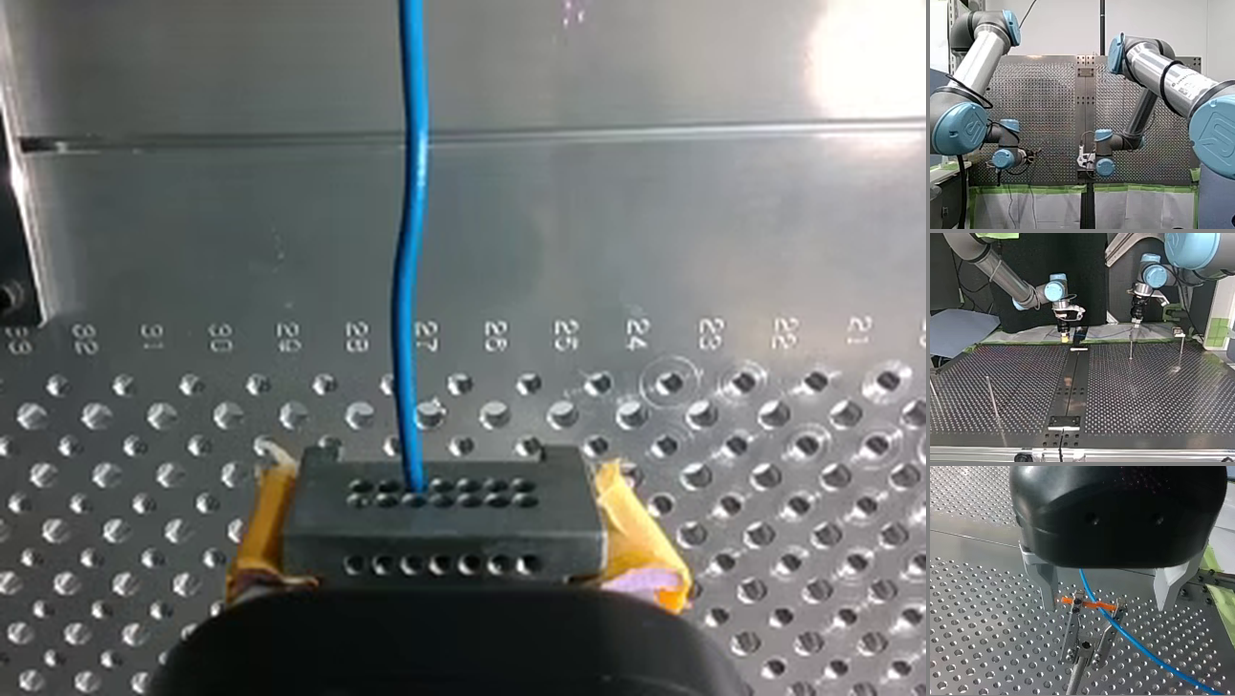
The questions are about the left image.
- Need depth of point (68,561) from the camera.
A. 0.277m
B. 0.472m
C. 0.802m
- A. 0.277m
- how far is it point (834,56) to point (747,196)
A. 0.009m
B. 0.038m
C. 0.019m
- B. 0.038m
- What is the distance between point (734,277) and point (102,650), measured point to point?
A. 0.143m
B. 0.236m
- B. 0.236m
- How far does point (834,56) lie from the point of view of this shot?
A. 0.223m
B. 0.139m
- A. 0.223m
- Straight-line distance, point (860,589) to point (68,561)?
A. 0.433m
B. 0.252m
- B. 0.252m
